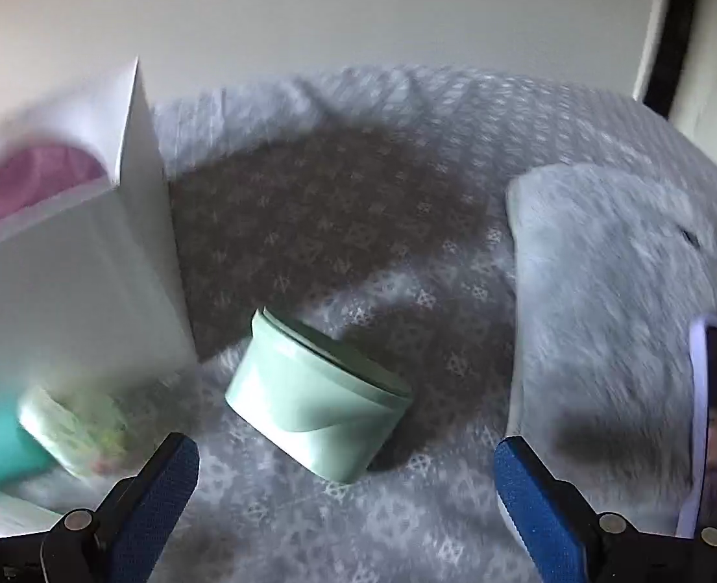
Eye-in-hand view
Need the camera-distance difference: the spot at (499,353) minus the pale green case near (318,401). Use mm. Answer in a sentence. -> The spot at (499,353) sits 80 mm further back.
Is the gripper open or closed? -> The gripper is open.
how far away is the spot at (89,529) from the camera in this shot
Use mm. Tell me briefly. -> 57 mm, roughly.
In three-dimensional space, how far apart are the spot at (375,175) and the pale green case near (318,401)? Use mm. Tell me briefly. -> Estimated: 217 mm.
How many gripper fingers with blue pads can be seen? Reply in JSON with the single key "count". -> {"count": 2}
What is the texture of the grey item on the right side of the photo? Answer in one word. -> Fuzzy
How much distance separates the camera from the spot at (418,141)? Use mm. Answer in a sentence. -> I'd say 334 mm.
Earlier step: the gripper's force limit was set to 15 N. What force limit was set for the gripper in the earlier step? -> 15 N
